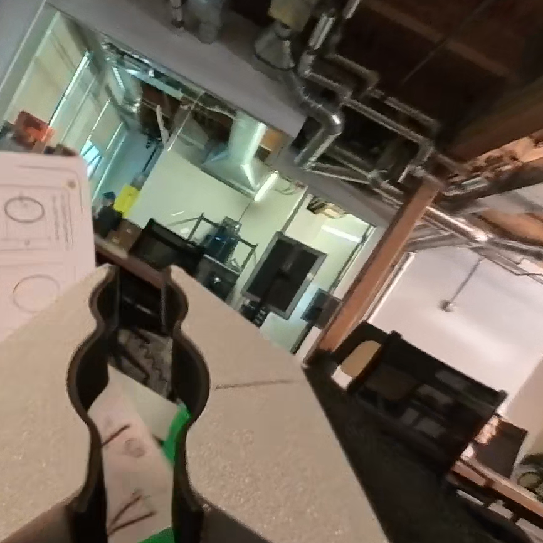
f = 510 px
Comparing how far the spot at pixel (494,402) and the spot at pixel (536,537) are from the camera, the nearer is the spot at pixel (494,402).
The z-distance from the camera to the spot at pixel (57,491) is 0.2 ft.
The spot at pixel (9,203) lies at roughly 0.6 ft from the camera.
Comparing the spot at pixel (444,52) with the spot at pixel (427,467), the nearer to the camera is the spot at pixel (427,467).
